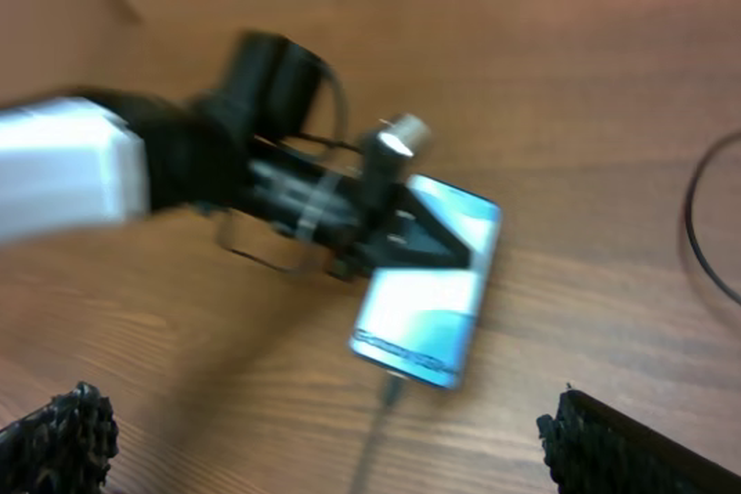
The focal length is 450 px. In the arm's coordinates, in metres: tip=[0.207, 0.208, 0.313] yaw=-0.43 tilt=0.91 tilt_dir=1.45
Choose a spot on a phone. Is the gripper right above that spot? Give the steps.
Phone: pixel (418, 317)
Where the gripper would land: (479, 440)
Error right in the picture ~ -0.025 m
Error up in the picture ~ 0.080 m
Picture right, in the arm's axes = (cos(yaw), sin(yaw)) = (cos(-0.43), sin(-0.43)) = (0.909, -0.417)
Picture up, in the arm's axes = (-sin(yaw), cos(yaw)) = (0.417, 0.909)
Move = error right * picture right + error up * picture up = -0.025 * (0.909, -0.417) + 0.080 * (0.417, 0.909) = (0.011, 0.083) m
Goal = tip + move = (0.207, 0.208) + (0.011, 0.083) = (0.218, 0.291) m
Distance to move = sqrt(0.011**2 + 0.083**2) = 0.084 m
Lined up (within 0.02 m)? 0.084 >= 0.02, so no
